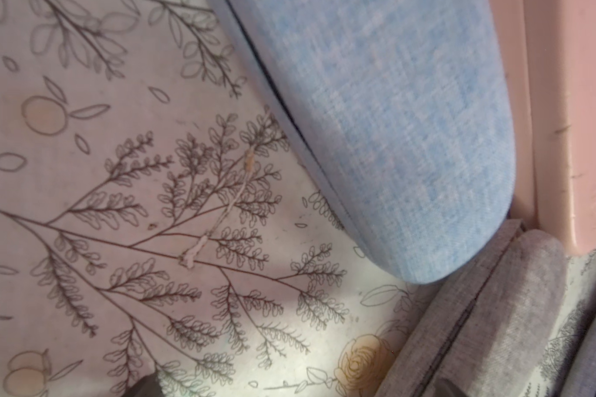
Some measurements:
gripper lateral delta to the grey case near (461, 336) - Right: 6.1cm.
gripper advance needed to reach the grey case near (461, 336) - 2.0cm.
